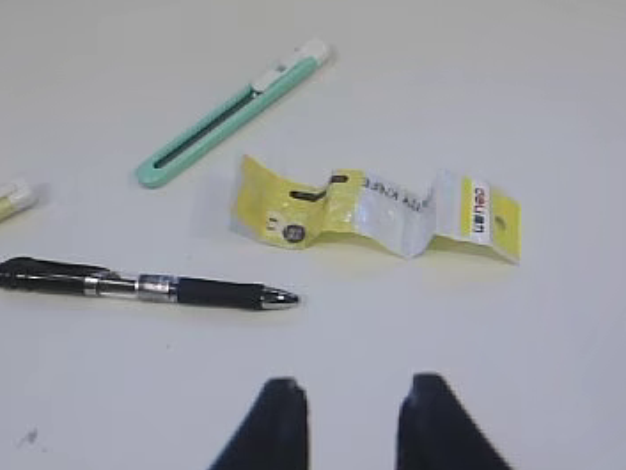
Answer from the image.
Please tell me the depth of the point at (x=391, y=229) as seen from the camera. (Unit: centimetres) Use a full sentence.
The estimated depth of the point at (x=391, y=229) from the camera is 40.1 cm.
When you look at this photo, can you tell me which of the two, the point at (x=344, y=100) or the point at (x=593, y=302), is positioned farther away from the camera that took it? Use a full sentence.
Seen from the camera, of the point at (x=344, y=100) and the point at (x=593, y=302) the further one is the point at (x=344, y=100).
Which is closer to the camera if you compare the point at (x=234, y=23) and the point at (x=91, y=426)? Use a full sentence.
When the point at (x=234, y=23) and the point at (x=91, y=426) are compared by distance to the camera, the closer is the point at (x=91, y=426).
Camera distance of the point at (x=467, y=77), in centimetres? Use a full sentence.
The point at (x=467, y=77) has a depth from the camera of 46.5 cm.
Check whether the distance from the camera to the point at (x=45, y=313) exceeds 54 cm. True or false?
false
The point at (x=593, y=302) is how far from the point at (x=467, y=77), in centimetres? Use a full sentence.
The point at (x=467, y=77) and the point at (x=593, y=302) sit about 15.1 cm from each other.
